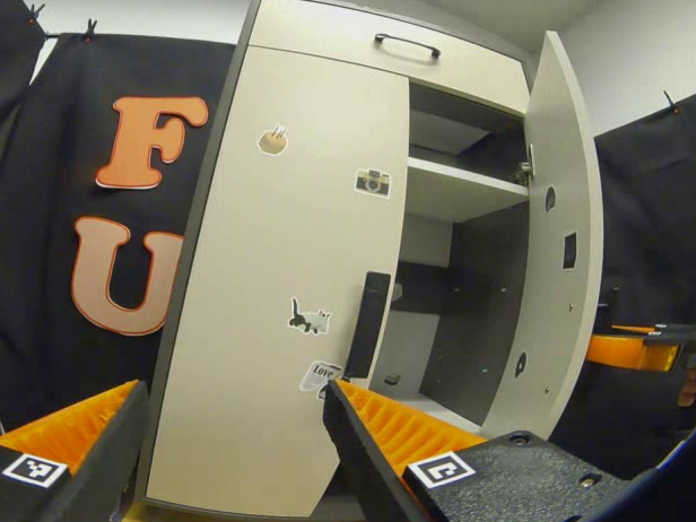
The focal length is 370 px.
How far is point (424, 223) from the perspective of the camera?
80.2cm

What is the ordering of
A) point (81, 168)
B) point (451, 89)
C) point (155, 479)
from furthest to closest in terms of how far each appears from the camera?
point (81, 168), point (451, 89), point (155, 479)

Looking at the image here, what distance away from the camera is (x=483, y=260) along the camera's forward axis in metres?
0.694

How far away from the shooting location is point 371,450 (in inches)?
4.02

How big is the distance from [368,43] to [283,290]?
45.7 centimetres

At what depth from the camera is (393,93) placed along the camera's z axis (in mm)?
491

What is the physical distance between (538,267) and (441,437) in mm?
493

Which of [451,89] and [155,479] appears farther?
[451,89]

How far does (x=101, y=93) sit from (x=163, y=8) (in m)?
1.127

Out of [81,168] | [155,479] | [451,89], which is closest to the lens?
[155,479]

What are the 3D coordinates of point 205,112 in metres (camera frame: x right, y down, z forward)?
(-0.359, -0.442, 0.814)

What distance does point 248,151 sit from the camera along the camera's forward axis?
1.394 ft

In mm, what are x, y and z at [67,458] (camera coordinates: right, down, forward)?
(-72, 72, 67)

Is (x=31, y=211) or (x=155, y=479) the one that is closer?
(x=155, y=479)

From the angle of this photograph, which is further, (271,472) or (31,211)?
(31,211)

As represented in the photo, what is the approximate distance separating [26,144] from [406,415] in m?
1.012

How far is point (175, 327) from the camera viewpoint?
389 millimetres

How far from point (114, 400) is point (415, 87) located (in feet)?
2.009

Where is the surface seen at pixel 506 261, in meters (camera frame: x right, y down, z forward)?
(0.292, 0.011, 0.616)

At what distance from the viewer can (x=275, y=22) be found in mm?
462

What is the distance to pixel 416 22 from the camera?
0.533 metres

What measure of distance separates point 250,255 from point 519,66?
67.1 centimetres

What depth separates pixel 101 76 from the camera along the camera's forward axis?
719 mm
